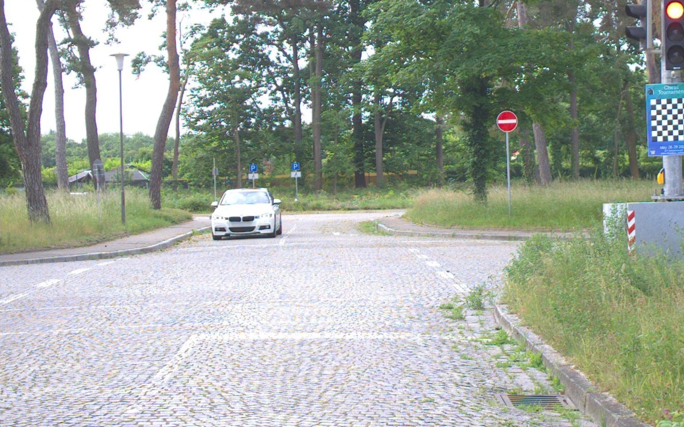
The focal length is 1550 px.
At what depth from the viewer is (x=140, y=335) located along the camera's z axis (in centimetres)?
1550

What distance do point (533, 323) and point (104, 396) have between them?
5464 mm

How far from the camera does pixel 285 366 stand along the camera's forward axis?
1262cm

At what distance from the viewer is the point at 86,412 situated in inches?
404

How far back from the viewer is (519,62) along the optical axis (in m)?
45.2

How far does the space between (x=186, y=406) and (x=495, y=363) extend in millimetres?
3594

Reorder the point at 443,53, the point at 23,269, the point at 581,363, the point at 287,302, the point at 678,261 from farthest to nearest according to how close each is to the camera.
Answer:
the point at 443,53 > the point at 23,269 > the point at 287,302 > the point at 678,261 > the point at 581,363

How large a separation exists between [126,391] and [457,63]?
120ft

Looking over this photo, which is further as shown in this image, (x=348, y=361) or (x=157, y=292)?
(x=157, y=292)

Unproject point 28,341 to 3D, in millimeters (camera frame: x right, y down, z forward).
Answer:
(-3124, 1272, 15457)

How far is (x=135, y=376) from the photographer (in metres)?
12.3

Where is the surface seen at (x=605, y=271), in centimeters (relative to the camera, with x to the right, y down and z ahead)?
(247, 54, 1450)

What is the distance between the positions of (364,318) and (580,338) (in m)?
4.39

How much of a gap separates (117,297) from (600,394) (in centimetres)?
1128

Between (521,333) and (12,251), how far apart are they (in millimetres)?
21774

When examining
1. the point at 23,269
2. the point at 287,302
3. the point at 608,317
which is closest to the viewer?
the point at 608,317

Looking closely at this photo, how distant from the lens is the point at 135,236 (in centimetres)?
4342

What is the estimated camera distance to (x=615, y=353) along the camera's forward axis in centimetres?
1181

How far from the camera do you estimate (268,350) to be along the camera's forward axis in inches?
547

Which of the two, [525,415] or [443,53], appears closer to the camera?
[525,415]

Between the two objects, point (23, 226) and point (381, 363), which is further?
point (23, 226)

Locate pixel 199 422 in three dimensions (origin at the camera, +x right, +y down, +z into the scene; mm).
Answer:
(-889, 1298, 9662)

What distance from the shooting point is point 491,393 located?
1145cm
